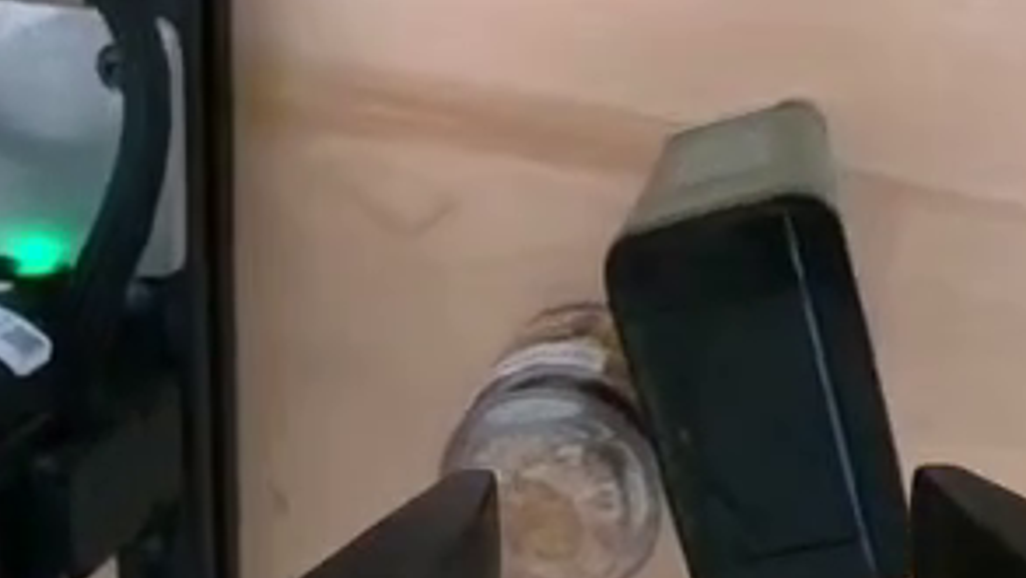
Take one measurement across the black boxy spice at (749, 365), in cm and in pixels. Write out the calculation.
Actual span ≈ 3.1 cm
Edges: (638, 391), (870, 338)
Span in the image = sqrt((870 - 638)^2 + (391 - 338)^2) = 238 px
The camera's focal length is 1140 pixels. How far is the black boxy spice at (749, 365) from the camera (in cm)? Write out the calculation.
Distance = focal length * actual span / span in the image = 1140 * 3.1 / 238 = 14.8 cm
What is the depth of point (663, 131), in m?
0.220
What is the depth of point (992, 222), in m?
0.215
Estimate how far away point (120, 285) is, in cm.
20.6
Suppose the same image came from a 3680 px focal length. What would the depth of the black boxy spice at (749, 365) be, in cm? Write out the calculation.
Distance = focal length * actual span / span in the image = 3680 * 3.1 / 238 = 47.9 cm
